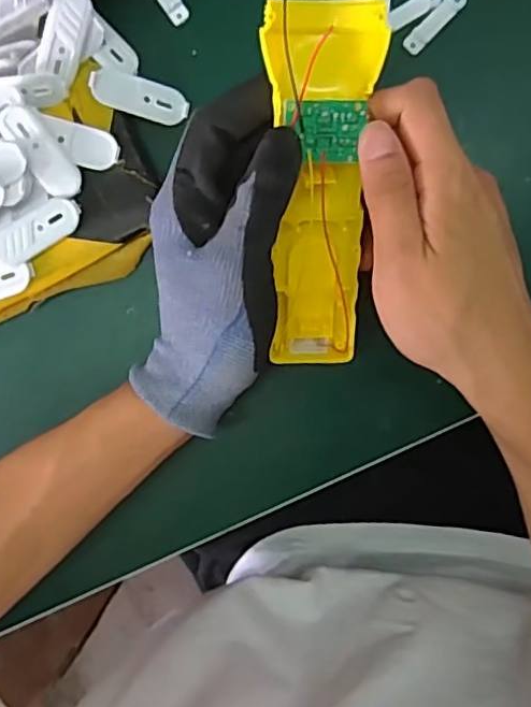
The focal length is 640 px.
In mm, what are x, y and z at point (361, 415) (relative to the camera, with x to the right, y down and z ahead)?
(52, 33, 347)

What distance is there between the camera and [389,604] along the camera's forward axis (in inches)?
16.17

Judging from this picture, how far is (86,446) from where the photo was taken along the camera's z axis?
0.297 metres

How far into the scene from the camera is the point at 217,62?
0.330 meters

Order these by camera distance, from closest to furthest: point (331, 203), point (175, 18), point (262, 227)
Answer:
1. point (262, 227)
2. point (331, 203)
3. point (175, 18)

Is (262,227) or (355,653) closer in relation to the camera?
(262,227)

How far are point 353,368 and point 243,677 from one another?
0.596 feet

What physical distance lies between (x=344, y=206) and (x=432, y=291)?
59 millimetres

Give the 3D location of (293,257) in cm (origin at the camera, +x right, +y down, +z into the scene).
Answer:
(1.4, -4.6, 30.8)

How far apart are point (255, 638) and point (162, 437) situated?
0.155 meters

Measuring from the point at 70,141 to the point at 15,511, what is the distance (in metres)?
0.183

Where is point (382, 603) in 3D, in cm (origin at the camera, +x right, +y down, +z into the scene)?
(7.4, 16.0, 41.6)

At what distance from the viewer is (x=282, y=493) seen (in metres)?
0.362

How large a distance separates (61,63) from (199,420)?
18.7 cm

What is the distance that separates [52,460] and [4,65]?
19.1 cm

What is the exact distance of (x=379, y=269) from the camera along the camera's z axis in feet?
0.904

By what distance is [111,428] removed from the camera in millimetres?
299

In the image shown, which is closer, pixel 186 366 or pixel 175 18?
pixel 186 366

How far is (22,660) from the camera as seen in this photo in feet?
2.036

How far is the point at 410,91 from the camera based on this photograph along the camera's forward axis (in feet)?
0.870

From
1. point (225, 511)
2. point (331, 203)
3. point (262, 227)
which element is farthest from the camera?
point (225, 511)

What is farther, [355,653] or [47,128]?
[355,653]

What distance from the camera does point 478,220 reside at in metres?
0.268
